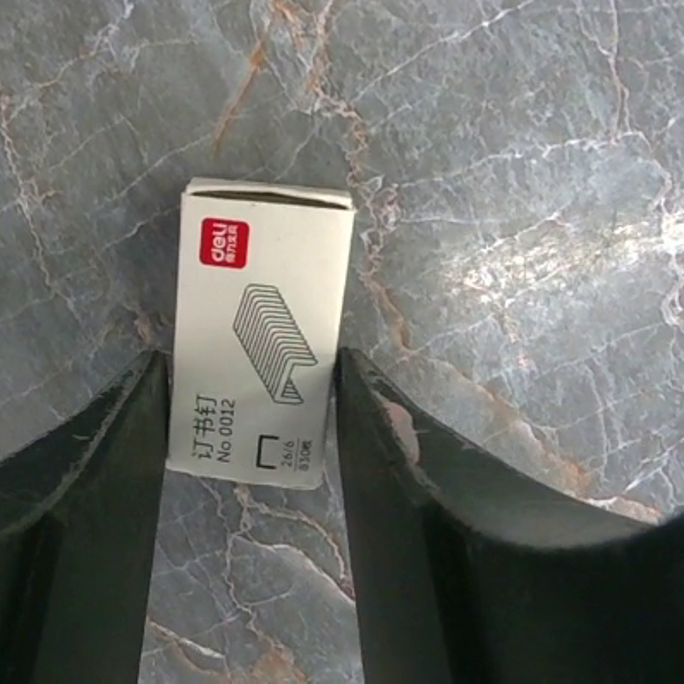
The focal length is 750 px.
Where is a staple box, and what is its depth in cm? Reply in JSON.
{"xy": [263, 289], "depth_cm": 13.1}
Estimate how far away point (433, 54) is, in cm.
13.5
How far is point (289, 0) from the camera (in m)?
0.135
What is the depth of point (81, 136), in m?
0.144
